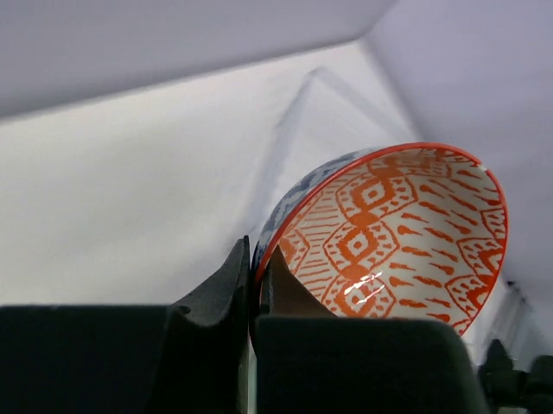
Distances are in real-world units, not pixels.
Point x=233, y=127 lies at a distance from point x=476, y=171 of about forty-three centimetres.
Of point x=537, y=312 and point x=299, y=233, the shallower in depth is point x=299, y=233.
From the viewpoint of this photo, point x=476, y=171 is fourteen centimetres away.
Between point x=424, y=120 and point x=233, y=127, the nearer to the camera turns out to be point x=233, y=127.
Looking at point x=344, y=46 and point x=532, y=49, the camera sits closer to point x=532, y=49.
